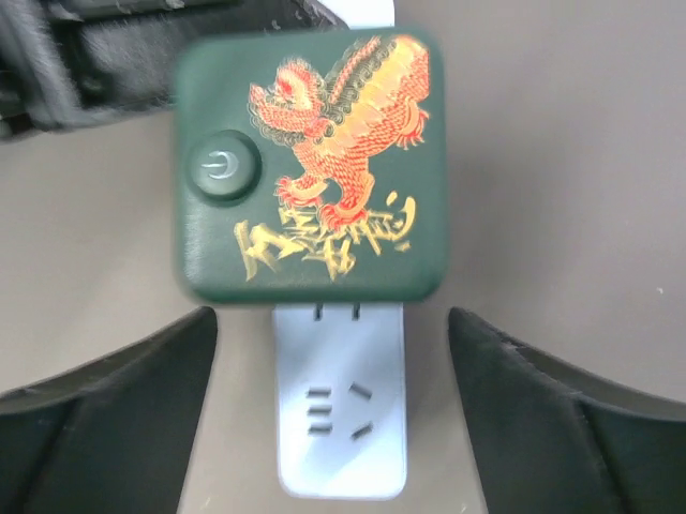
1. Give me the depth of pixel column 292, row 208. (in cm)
7.9 centimeters.
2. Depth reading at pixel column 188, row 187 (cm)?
8.2 centimeters.
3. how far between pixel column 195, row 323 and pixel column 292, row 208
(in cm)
6.5 centimeters.
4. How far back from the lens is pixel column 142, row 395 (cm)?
9.2 centimeters.
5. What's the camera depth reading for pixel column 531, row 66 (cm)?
15.6 centimeters.
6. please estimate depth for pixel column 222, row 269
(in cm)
8.0 centimeters.
